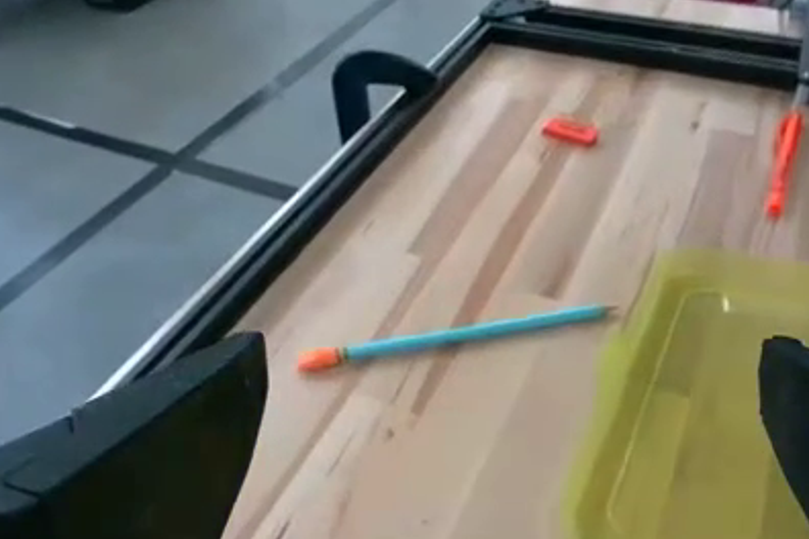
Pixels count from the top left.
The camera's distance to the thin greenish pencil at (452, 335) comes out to 401 mm.
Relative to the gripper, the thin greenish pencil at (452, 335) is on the left.
